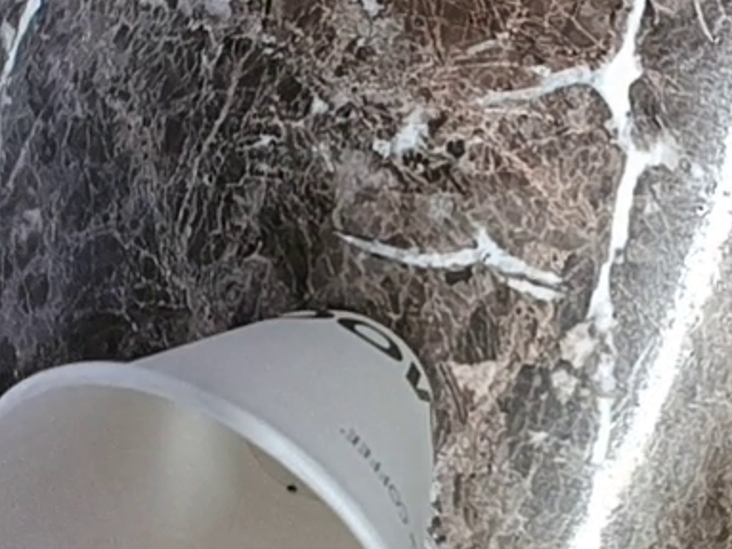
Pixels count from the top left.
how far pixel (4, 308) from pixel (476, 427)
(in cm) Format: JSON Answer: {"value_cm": 19.3}
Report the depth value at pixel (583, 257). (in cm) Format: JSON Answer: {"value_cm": 19.6}
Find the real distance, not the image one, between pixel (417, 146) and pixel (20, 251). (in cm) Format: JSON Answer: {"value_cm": 16.2}
